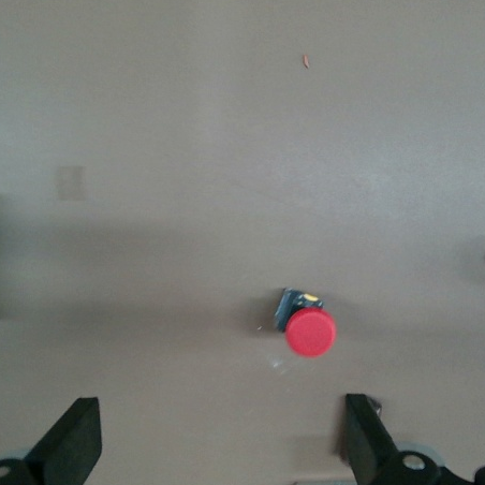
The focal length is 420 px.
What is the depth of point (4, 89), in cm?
34.4
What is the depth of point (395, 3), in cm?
36.4
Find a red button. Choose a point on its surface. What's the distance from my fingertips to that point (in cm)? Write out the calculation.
Where the fingertips would meet: pixel (225, 405), depth ≈ 16.4 cm
Red button: pixel (310, 328), depth ≈ 31.3 cm
Ahead = object depth − fingertip depth = 31.3 − 16.4 = 14.9 cm
Right of the fingertips ≈ 5.5 cm
Down from the fingertips ≈ -0.2 cm
Distance = √(ahead² + right² + down²) = √(14.9² + 5.5² + (-0.2)²) = 15.9 cm
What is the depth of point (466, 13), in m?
0.370
